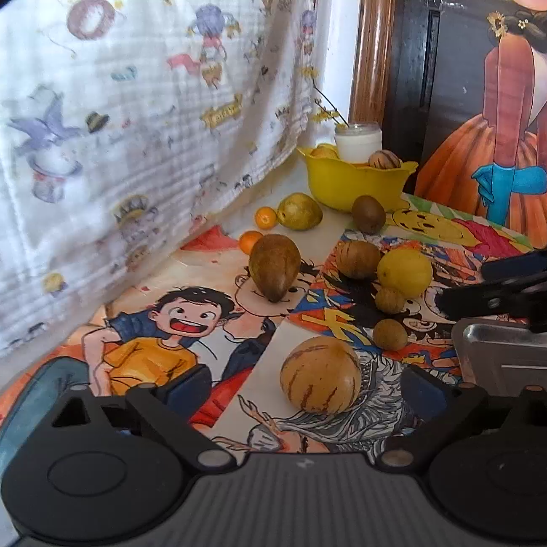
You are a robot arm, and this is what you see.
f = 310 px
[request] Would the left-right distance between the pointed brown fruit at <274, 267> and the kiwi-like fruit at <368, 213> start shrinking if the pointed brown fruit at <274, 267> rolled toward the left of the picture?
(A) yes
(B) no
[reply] (B) no
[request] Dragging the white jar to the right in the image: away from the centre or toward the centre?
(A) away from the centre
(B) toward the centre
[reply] (A) away from the centre
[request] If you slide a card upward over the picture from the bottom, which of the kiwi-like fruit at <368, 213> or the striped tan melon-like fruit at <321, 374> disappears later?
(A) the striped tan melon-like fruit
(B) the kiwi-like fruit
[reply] (B) the kiwi-like fruit
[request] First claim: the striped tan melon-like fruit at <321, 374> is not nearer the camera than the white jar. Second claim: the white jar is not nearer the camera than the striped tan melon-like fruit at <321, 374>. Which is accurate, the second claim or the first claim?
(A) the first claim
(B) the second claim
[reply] (B) the second claim
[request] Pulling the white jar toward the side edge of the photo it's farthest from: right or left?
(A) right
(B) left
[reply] (B) left
